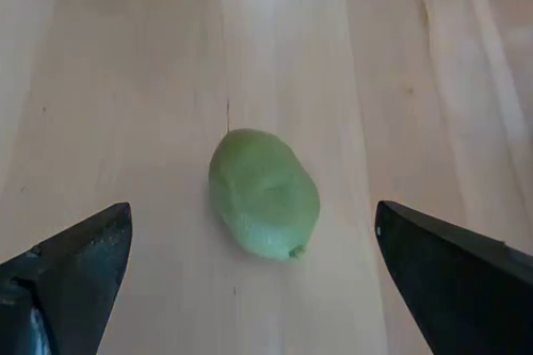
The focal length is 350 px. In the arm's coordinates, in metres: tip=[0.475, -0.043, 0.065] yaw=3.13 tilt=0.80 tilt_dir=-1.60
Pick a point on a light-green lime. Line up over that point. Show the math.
Light-green lime: pixel (262, 193)
Going straight down, the gripper lands at: (240, 249)
Gap right in the image ≈ 0.008 m
Gap up in the image ≈ 0.019 m
Image right, in the arm's axes = (cos(yaw), sin(yaw)) = (cos(3.13), sin(3.13)) = (-1.000, 0.012)
Image up, in the arm's axes = (-sin(yaw), cos(yaw)) = (-0.012, -1.000)
Move = gap right × image right + gap up × image up = 0.008 × (-1.000, 0.012) + 0.019 × (-0.012, -1.000) = (-0.008, -0.019) m
Target = tip + move = (0.475, -0.043) + (-0.008, -0.019) = (0.467, -0.062) m
Length of the move = √((-0.008)² + (-0.019)²) = 0.021 m
Lined up before moving (within 0.02 m)? 0.021 ≥ 0.02, so no
